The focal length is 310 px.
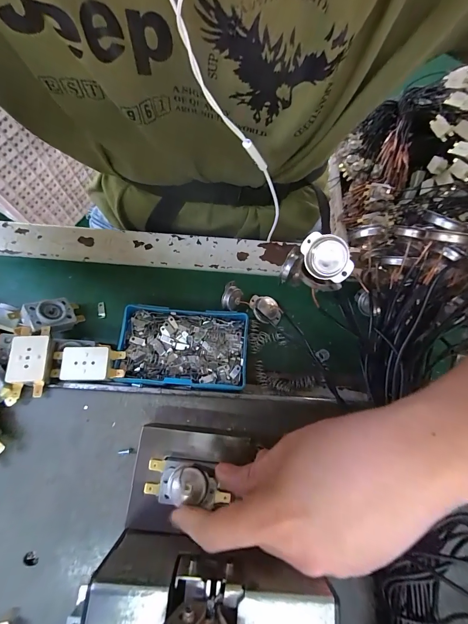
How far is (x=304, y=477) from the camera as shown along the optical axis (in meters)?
0.16

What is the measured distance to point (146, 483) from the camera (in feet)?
0.71

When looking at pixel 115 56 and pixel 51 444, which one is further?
pixel 51 444

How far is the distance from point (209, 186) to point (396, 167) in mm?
530

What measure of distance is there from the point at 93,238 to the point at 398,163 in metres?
0.64

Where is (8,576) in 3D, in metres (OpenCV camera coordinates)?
(-0.162, 0.190, 0.219)

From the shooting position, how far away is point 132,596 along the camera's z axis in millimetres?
152

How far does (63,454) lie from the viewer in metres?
0.24

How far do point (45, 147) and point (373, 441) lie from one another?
104.0 cm

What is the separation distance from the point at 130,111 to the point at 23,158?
2.650ft

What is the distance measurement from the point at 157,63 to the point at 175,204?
149 millimetres

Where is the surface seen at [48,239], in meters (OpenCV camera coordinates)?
(-0.197, -0.076, 0.323)

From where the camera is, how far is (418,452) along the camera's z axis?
13.8 cm

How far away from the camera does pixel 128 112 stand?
0.22 m

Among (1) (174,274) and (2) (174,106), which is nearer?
(2) (174,106)

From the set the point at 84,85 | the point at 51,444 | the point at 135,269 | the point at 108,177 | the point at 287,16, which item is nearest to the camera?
the point at 287,16

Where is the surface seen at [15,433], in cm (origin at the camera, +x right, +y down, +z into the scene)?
(-17.4, 9.7, 24.3)

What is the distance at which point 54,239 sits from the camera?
1.063 ft

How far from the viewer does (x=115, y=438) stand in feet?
0.81

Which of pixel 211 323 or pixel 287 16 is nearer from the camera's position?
pixel 287 16

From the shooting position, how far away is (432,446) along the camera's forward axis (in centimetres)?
13.8

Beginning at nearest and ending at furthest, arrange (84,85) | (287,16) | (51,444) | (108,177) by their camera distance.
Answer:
(287,16) < (84,85) < (51,444) < (108,177)

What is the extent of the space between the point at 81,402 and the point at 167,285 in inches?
5.23
